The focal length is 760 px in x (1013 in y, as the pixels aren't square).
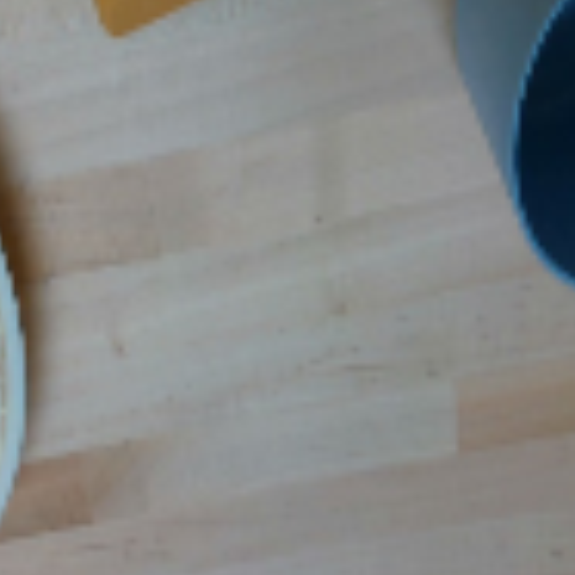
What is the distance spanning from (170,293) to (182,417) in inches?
2.08

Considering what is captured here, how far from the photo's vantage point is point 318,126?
1.107 ft

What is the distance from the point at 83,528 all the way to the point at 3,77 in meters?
0.183

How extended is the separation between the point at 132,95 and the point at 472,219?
15.8cm

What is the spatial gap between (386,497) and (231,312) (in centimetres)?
11.5

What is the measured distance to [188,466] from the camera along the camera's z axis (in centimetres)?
39.7

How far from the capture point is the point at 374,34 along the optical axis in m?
0.325

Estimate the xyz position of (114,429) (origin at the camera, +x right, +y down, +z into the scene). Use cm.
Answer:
(-8.8, 5.4, 38.9)

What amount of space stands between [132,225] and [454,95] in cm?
15.0

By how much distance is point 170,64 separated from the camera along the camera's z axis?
0.328 metres

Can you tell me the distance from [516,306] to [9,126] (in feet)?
0.787

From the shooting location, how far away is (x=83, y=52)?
1.068 ft

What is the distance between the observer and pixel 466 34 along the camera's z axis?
0.295 meters

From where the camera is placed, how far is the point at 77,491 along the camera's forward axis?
0.402 m

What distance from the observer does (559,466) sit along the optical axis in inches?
15.62

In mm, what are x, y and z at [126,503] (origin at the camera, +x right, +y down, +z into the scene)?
(-85, 86, 405)

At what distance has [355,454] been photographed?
39.5 cm

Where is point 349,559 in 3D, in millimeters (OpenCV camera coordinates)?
(34, 112, 418)
